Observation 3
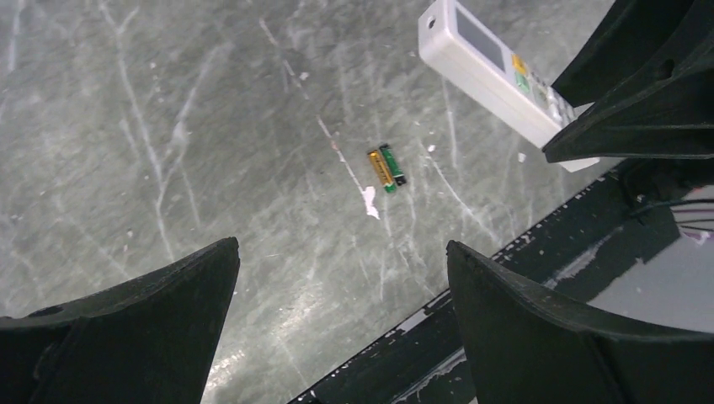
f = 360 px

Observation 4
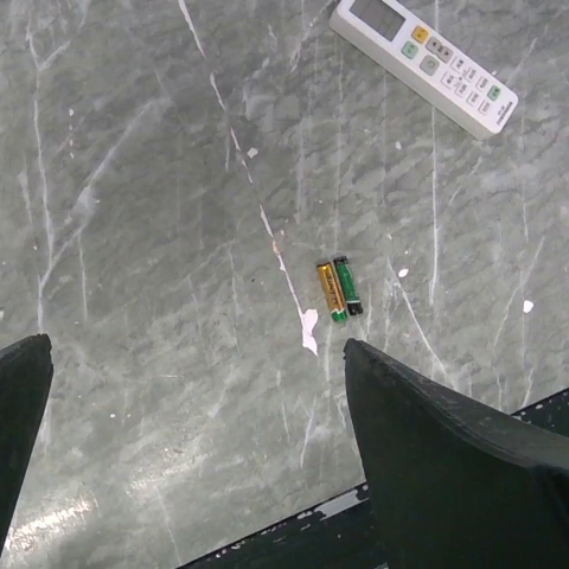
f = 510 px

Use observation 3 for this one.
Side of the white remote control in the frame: right.
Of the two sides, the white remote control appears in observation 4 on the right.
